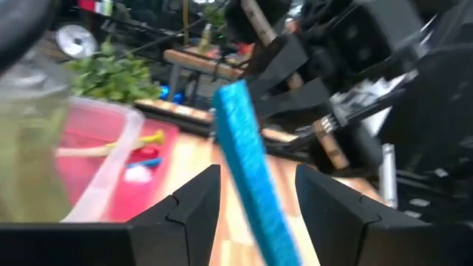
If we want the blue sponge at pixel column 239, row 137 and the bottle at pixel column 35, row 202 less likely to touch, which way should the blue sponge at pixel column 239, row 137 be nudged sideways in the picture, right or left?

right

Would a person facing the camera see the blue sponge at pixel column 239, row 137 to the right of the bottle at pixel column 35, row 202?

no

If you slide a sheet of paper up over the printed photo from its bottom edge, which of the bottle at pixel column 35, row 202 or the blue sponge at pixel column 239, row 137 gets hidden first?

the bottle

